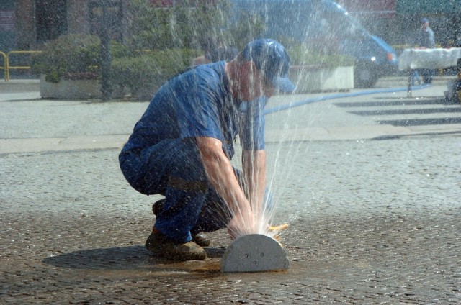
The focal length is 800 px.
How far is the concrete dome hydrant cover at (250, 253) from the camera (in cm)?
384.6
